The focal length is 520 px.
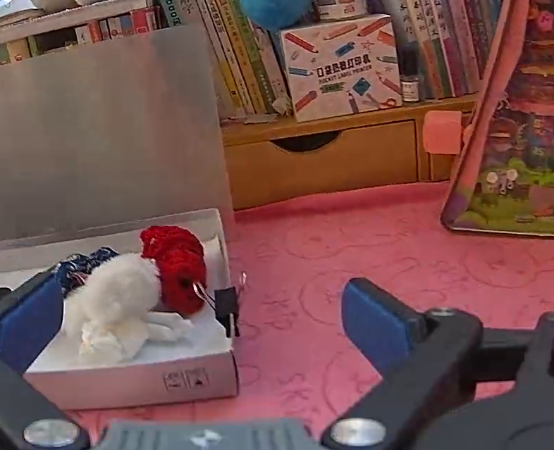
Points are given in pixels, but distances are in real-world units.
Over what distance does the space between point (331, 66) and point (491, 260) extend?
251mm

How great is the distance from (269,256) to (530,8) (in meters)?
0.31

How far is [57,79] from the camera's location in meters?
0.50

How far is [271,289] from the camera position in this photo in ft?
1.40

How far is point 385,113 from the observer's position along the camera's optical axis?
53.3 centimetres

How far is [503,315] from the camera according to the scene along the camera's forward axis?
347 mm

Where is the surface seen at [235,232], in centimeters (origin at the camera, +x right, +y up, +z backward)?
(-4.1, -0.7, -52.0)

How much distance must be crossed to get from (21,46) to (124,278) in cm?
32.8

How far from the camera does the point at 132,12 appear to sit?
49.4 centimetres

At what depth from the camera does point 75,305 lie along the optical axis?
35.4 cm

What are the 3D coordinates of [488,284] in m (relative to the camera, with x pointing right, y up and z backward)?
(0.164, -0.050, -0.384)

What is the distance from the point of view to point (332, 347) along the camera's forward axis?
34.9 cm

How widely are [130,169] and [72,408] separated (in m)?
0.28

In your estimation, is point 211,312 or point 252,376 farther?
point 211,312

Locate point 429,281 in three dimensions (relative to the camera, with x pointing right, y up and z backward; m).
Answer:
(0.121, -0.046, -0.404)

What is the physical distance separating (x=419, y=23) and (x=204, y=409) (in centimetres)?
43.1

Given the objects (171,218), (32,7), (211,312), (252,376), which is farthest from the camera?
(32,7)

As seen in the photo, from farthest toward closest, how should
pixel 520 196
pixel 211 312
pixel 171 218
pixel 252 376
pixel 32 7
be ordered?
pixel 32 7
pixel 171 218
pixel 520 196
pixel 211 312
pixel 252 376

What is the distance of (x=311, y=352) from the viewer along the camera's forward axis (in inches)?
13.67

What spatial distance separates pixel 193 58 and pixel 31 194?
0.735ft

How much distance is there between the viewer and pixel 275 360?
1.131 feet

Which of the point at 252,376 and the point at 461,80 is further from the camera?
the point at 461,80
